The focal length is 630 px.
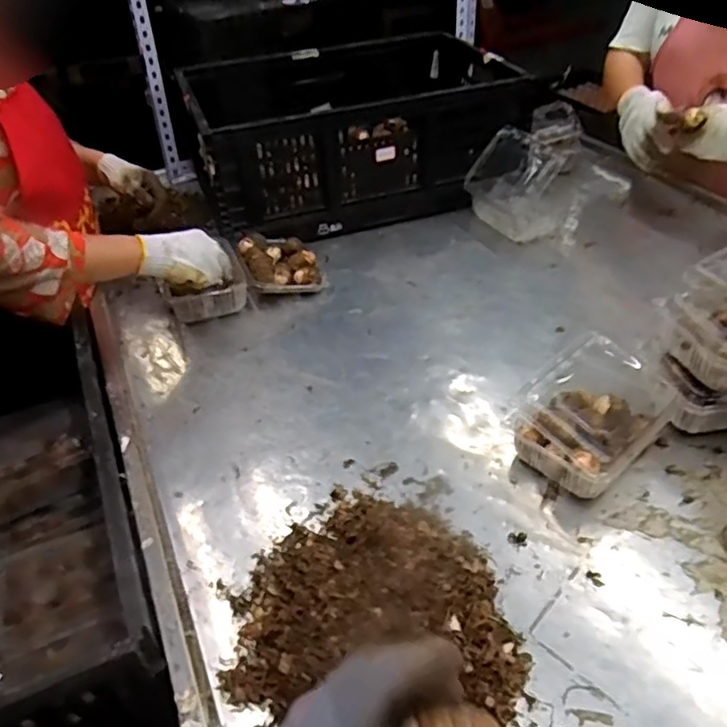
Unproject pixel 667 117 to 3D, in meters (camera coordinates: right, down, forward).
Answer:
(0.521, -0.420, 1.076)

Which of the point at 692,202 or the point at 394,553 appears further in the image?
the point at 692,202

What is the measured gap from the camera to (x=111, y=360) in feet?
2.86

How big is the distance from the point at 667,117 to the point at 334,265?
625 mm

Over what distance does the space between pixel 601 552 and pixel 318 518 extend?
0.952 ft

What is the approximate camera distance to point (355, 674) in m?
0.30

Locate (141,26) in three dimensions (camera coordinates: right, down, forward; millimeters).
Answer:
(-394, -599, 1120)

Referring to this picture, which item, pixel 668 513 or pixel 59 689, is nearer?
pixel 59 689

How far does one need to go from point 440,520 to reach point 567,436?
0.530 feet

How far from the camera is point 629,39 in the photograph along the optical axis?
3.957ft

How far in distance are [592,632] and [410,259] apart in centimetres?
66.6

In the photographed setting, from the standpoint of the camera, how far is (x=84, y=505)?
785 millimetres

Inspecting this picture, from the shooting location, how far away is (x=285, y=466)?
0.73 m

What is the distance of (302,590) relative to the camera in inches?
22.81

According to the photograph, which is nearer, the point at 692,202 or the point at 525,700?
the point at 525,700

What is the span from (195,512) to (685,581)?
49.4 cm

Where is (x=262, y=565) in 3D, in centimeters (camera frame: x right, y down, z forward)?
(-10.0, 20.1, 62.5)

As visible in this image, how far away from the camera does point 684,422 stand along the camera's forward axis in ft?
2.38

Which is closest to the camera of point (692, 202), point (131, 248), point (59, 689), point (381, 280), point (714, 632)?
point (59, 689)

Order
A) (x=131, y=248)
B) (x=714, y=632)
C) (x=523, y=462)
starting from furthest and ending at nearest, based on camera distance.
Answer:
(x=131, y=248) > (x=523, y=462) > (x=714, y=632)

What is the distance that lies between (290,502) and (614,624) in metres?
0.34

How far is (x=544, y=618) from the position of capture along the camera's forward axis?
0.57 metres

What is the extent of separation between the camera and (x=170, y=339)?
0.92 metres
